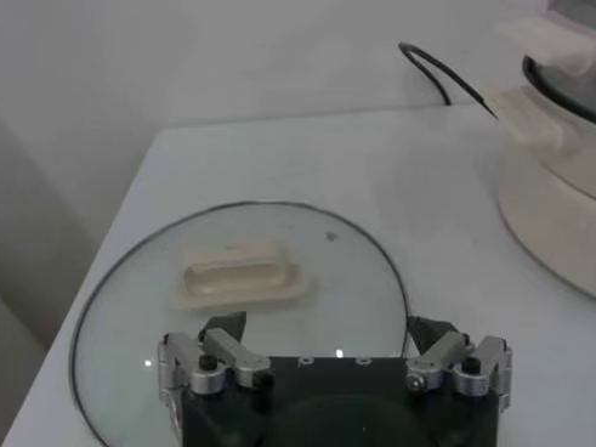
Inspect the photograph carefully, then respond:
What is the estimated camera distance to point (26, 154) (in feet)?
1.963

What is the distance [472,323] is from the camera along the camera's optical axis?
32.7 cm

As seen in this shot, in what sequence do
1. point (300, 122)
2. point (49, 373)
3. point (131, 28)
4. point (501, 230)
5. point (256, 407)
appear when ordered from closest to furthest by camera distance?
point (256, 407) < point (49, 373) < point (501, 230) < point (131, 28) < point (300, 122)

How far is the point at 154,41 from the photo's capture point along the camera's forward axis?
0.535 metres

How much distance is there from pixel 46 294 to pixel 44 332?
0.353 ft

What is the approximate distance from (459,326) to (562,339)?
7.9 centimetres

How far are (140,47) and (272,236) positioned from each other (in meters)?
0.334

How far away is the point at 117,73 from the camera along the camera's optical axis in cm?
55.3

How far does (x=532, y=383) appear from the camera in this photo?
285 mm

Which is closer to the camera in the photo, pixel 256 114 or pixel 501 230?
pixel 501 230

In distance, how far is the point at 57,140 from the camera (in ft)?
1.947

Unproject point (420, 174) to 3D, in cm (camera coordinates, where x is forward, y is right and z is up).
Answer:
(48.9, 15.1, 6.0)

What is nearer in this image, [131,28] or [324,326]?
[324,326]

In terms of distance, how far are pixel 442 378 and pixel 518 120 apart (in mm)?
248

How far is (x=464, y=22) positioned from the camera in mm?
548

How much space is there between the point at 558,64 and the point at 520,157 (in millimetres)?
129

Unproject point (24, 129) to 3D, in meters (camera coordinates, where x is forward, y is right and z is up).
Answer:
(0.577, -0.392, 0.135)

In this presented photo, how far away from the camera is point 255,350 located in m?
0.317

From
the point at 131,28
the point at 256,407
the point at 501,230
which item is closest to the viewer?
the point at 256,407

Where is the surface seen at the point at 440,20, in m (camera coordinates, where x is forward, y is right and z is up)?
(0.544, 0.196, 0.280)

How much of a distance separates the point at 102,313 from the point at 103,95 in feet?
1.164

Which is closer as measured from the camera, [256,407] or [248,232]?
[256,407]

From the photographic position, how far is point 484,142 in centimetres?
53.3
